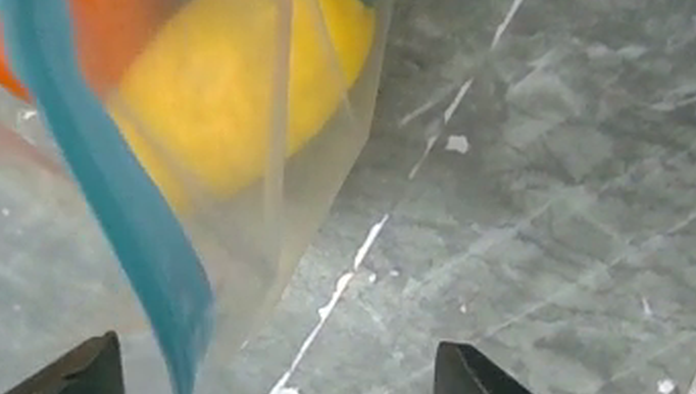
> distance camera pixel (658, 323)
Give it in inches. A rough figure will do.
12 inches.
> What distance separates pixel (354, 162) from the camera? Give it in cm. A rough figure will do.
34 centimeters.
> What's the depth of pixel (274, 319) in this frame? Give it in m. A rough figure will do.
0.36 meters.
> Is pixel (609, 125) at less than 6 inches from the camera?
No.
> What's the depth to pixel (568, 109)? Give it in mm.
309 millimeters.
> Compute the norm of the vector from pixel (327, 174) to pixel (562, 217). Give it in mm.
86 millimeters.
